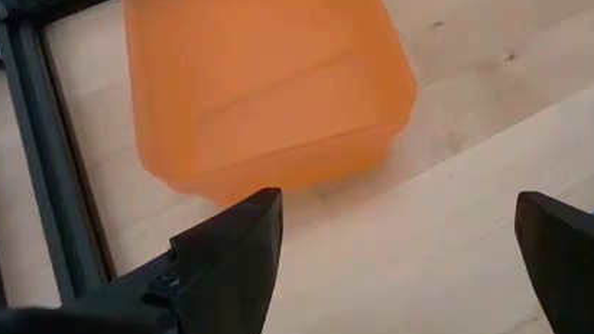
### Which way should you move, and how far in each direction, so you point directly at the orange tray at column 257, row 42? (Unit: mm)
Left 75 millimeters and up 8 millimeters.

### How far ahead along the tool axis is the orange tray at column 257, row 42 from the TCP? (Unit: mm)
Around 209 millimeters.

